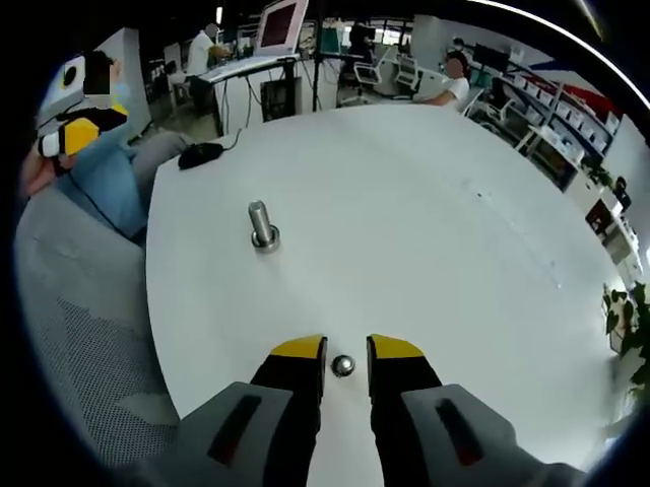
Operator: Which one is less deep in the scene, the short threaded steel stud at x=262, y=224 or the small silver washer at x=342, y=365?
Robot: The small silver washer
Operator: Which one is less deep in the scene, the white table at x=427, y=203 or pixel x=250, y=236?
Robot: Pixel x=250, y=236
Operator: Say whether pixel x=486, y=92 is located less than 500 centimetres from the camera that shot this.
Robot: Yes
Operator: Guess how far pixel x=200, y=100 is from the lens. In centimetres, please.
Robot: 251.4 centimetres
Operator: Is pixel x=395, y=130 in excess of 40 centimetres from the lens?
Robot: Yes
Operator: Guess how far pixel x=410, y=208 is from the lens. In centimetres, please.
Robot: 32.3 centimetres
